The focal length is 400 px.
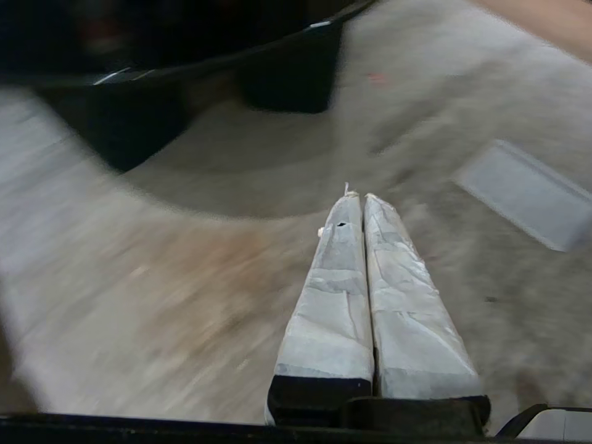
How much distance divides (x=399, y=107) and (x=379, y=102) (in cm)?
5.5

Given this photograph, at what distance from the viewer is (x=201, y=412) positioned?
0.66m

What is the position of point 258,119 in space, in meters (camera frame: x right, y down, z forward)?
(-0.095, -0.262, 1.044)

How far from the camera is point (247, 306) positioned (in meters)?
0.76

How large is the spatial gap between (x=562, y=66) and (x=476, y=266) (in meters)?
0.73

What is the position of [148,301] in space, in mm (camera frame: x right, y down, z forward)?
(-284, 155, 787)

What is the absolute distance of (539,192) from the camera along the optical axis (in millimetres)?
850

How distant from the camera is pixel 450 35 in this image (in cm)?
118.9

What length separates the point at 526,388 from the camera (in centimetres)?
63.8

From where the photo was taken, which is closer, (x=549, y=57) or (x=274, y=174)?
(x=274, y=174)

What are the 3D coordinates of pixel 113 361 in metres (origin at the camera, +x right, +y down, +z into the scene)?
(-0.325, 0.249, 0.729)

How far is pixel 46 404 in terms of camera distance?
694 millimetres

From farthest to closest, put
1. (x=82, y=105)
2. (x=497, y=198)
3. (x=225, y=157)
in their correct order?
(x=225, y=157) → (x=497, y=198) → (x=82, y=105)

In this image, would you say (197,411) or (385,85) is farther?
(385,85)

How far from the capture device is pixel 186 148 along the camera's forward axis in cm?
100.8

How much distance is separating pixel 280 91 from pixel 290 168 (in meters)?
0.19

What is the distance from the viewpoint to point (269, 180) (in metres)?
0.93

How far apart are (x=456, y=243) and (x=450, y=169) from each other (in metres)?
0.20

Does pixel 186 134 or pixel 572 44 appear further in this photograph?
pixel 572 44

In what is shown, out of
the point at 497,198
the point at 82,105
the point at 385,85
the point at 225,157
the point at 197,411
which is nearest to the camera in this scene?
the point at 197,411

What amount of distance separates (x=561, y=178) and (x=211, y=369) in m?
0.84

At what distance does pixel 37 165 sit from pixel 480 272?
1.05m

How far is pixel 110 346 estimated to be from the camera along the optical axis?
0.74 metres
